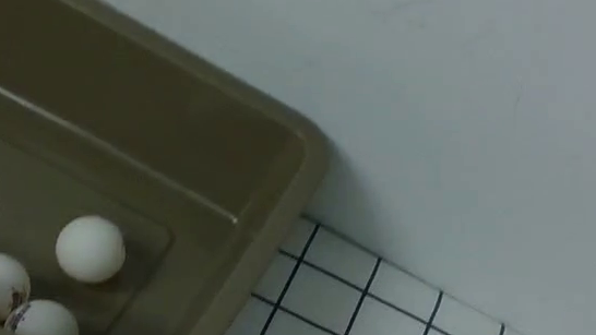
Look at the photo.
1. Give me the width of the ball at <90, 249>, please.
Looks like 39 mm.
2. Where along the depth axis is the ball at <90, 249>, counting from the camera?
Roughly 570 mm from the viewpoint.
